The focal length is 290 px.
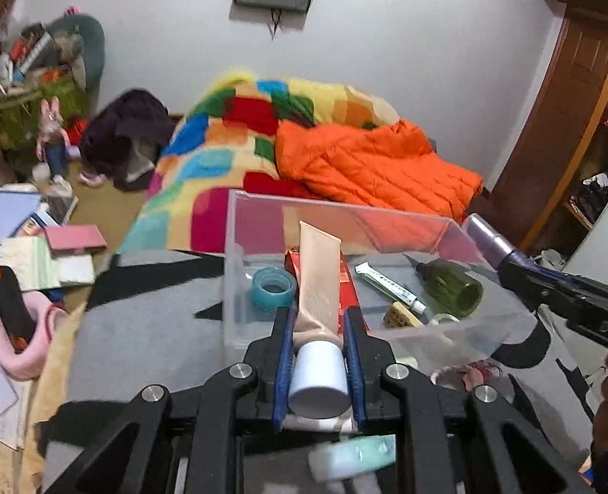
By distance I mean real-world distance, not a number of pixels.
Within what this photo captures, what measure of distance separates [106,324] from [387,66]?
185.5 cm

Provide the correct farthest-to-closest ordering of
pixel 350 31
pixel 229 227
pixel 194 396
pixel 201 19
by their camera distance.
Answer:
pixel 350 31, pixel 201 19, pixel 229 227, pixel 194 396

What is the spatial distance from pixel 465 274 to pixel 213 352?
9.75 inches

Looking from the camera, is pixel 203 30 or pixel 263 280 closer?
pixel 263 280

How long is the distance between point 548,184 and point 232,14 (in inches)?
92.32

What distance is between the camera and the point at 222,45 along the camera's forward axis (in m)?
1.29

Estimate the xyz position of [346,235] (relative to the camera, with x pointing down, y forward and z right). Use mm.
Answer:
(-12, 301, 44)

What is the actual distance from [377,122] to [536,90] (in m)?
1.92

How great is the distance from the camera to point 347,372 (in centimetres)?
9.3

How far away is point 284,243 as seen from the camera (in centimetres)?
29.0

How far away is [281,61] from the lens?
141.0cm

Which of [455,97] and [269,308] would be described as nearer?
[269,308]

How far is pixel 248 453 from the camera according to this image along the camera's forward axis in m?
0.15

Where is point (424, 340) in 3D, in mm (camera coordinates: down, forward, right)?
(60, 169, 76)

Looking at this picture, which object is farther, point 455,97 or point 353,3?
point 455,97

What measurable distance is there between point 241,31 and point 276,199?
1528mm

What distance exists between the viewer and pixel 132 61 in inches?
47.31

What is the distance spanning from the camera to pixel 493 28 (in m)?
1.25

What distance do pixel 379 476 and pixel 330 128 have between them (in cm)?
67.9

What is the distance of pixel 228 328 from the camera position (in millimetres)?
135

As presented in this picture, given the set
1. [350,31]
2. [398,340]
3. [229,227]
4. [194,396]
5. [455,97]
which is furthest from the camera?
[455,97]

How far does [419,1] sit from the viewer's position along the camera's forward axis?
3.844ft

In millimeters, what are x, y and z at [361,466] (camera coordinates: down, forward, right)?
(137, 142, 33)
